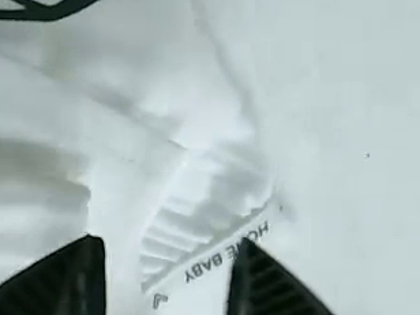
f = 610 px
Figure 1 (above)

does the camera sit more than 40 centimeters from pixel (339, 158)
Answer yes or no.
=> No
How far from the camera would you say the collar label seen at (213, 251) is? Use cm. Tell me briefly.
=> The camera is 19.0 centimeters from the collar label seen at (213, 251).
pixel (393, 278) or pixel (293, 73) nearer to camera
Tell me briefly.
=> Pixel (293, 73) is the nearer one.
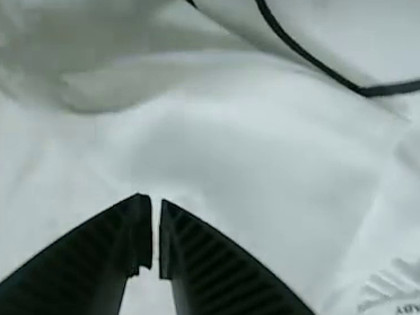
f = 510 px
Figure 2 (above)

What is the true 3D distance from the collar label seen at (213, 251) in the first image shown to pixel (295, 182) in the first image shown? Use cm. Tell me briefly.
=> That's roughly 3.4 centimeters.
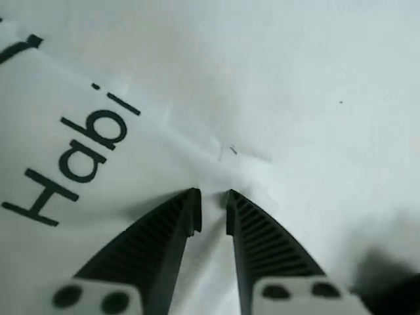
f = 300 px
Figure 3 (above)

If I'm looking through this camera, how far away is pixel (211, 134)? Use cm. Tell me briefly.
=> Close to 12.8 centimeters.
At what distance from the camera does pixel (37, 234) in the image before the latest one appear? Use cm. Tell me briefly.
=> It's about 18.0 centimeters away.
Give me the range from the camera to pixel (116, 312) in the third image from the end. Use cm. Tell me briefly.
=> I'd estimate 19.1 centimeters.
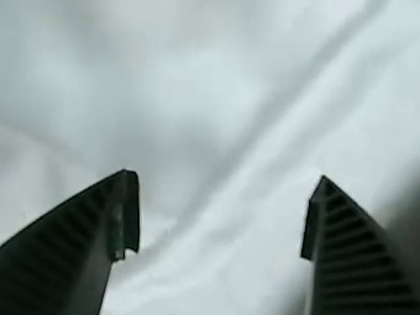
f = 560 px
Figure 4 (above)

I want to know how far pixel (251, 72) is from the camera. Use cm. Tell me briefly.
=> 17.0 centimeters, roughly.
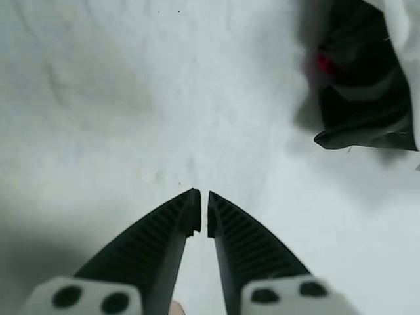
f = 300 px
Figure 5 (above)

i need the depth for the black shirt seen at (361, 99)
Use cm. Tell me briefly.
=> 15.3 centimeters or so.
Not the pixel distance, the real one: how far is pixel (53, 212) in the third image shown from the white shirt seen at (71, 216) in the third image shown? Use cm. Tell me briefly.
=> About 0.8 centimeters.
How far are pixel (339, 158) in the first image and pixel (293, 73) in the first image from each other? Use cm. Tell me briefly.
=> roughly 3.3 centimeters
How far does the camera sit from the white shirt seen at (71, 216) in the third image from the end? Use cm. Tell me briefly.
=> Approximately 13.3 centimeters.
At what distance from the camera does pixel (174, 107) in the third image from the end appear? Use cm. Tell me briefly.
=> It's about 12.5 centimeters away.
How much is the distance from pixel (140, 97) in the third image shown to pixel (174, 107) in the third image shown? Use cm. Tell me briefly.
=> That's roughly 1.4 centimeters.
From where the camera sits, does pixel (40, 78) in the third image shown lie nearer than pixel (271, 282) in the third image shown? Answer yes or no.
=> No
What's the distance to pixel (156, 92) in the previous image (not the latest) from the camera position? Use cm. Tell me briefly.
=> Looks like 17.1 centimeters.
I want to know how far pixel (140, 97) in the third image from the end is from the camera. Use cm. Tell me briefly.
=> 12.3 centimeters.
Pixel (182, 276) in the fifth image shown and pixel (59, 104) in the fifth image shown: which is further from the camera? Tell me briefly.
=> Pixel (182, 276) in the fifth image shown is the more distant one.
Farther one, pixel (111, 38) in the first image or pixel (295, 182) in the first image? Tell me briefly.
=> The more distant is pixel (295, 182) in the first image.
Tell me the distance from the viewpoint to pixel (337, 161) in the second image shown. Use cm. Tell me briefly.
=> Roughly 17.7 centimeters from the viewpoint.
